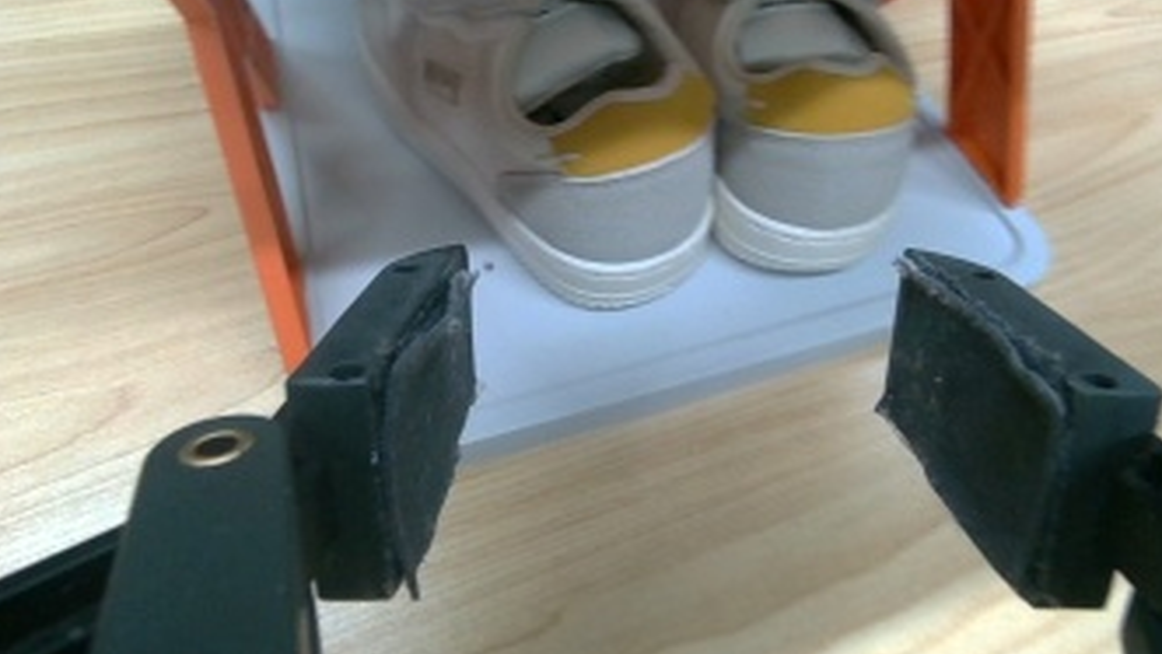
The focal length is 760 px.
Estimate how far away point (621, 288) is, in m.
0.218
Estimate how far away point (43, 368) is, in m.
0.210
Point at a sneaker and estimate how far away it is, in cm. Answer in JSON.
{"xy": [764, 5], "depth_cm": 21.8}
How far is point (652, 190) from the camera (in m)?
0.196
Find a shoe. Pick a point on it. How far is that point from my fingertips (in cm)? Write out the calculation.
Where the fingertips would meet: at (674, 309), depth ≈ 11.4 cm
Shoe: at (530, 57), depth ≈ 20.6 cm
Ahead = object depth - fingertip depth = 20.6 - 11.4 = 9.2 cm
Right of the fingertips ≈ -3.1 cm
Down from the fingertips ≈ -6.2 cm
Total distance = √(ahead² + right² + down²) = √(9.2² + (-3.1)² + (-6.2)²) = 11.5 cm
